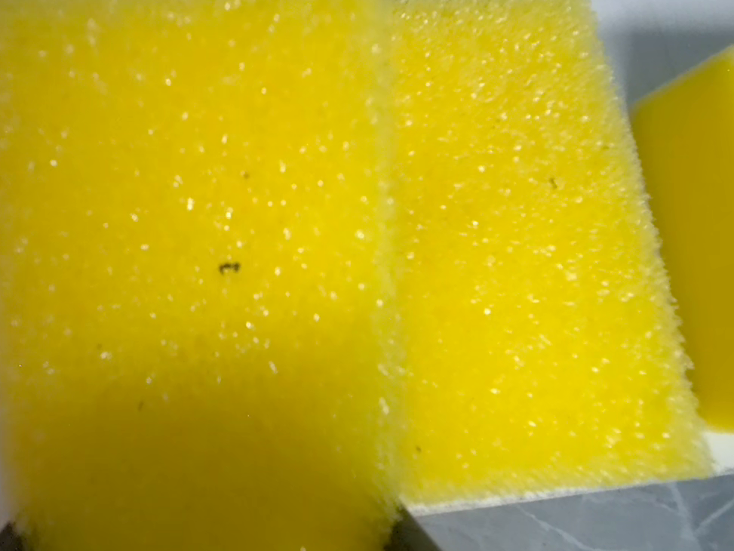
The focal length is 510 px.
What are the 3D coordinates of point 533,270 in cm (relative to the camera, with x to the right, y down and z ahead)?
(3.5, -0.2, 13.2)

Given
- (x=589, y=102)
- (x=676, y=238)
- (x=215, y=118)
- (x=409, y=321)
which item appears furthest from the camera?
(x=676, y=238)

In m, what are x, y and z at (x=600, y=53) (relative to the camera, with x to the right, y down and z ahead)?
(0.055, -0.053, 0.149)

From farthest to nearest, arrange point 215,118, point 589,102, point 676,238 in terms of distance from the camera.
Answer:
point 676,238, point 589,102, point 215,118

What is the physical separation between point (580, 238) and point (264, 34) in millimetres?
91

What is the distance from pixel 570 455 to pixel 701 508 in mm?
140

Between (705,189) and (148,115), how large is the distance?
0.142 meters

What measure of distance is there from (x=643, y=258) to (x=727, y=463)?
0.060 meters

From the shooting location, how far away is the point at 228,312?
7.8 centimetres

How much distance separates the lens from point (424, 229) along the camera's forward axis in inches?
4.96

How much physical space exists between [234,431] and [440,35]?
0.105 metres

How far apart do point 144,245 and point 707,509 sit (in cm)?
24.0

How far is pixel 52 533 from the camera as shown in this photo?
0.070m

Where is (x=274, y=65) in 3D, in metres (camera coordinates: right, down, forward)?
(-0.015, -0.031, 0.077)

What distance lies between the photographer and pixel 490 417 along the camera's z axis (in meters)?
0.124

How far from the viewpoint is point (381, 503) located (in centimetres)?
8.9

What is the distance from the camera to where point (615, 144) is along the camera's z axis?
0.474 ft

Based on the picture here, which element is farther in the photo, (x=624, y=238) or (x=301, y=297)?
(x=624, y=238)

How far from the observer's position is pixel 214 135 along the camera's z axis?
0.245 feet

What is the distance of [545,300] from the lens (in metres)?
0.132

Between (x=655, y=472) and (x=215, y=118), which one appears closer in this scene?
(x=215, y=118)

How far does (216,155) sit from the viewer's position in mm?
75
